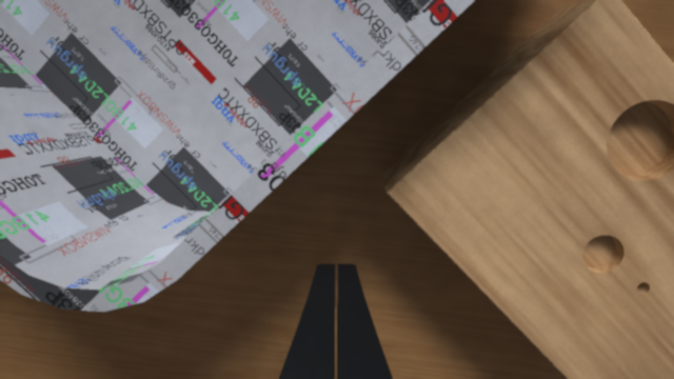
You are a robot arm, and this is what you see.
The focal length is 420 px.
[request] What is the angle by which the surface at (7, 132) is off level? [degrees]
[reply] 90°.
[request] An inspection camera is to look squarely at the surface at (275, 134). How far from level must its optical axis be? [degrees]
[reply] 90°.
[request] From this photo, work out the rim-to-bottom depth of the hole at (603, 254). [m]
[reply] 0.005 m.
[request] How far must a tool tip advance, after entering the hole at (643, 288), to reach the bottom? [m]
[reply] 0.004 m.
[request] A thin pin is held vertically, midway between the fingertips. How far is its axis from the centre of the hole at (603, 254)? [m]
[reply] 0.098 m.
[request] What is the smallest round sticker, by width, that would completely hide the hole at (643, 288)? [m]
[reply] 0.005 m.
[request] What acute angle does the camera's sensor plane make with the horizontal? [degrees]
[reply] 12°.
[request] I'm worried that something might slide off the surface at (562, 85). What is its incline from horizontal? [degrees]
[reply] 0°.
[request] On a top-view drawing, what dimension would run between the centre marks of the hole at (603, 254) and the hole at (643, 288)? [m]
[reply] 0.021 m.
